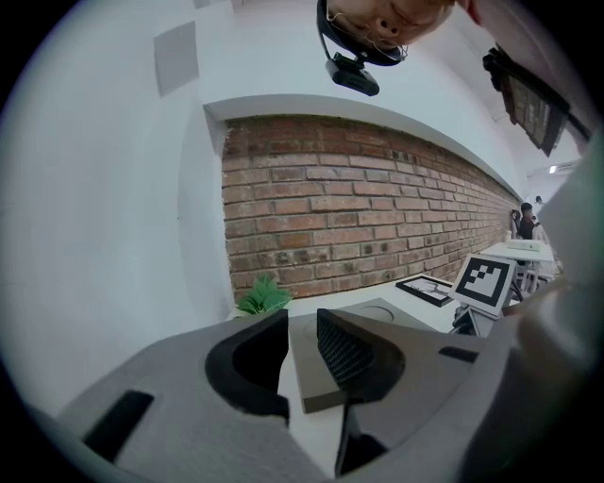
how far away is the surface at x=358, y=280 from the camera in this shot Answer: 511 mm.
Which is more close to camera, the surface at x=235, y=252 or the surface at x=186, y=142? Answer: The surface at x=186, y=142 is nearer the lens.
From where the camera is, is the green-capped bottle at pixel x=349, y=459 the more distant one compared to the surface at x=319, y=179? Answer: I don't see any green-capped bottle in this image.
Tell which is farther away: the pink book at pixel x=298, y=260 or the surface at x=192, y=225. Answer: I don't see the pink book anywhere in the frame.
